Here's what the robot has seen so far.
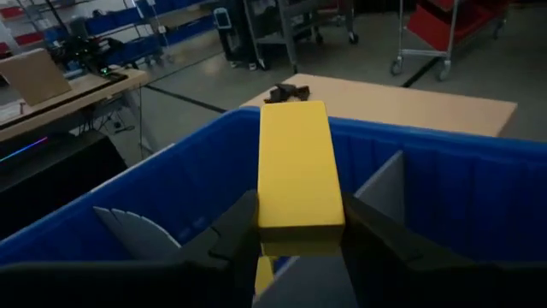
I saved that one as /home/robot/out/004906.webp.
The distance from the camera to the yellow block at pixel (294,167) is 0.3 ft.
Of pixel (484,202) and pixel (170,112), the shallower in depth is pixel (484,202).
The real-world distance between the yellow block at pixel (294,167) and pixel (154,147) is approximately 7.8 ft.
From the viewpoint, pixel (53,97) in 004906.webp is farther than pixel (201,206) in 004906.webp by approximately 4.1 ft.
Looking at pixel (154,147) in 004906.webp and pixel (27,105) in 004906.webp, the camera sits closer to pixel (27,105) in 004906.webp.
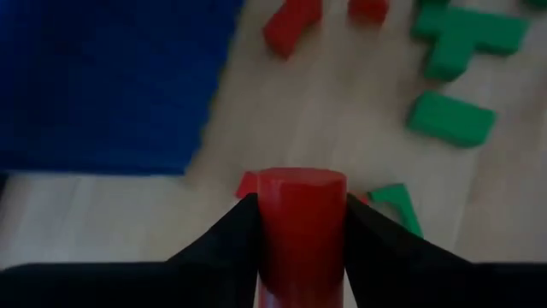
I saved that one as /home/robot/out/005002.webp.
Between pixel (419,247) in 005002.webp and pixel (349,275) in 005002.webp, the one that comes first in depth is pixel (419,247) in 005002.webp.
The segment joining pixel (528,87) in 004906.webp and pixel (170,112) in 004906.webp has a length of 10.1 ft.
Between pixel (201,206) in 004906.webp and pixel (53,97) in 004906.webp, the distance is 6.0 ft.
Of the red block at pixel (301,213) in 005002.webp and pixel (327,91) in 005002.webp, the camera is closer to the red block at pixel (301,213) in 005002.webp.
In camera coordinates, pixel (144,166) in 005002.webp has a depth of 0.7 ft.
